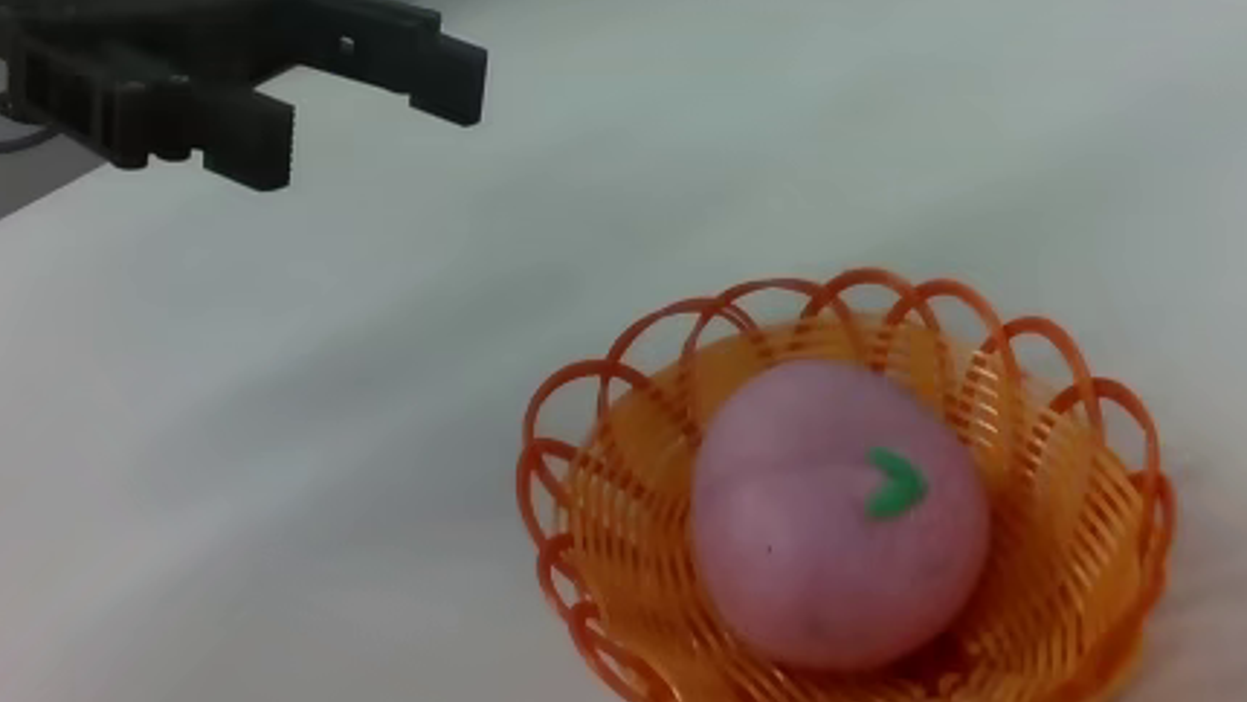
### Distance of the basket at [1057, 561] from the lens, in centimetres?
39 centimetres.

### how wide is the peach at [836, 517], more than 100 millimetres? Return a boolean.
False

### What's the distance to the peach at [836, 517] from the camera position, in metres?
0.37 metres.

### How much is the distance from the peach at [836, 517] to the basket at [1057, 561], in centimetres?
5 centimetres.

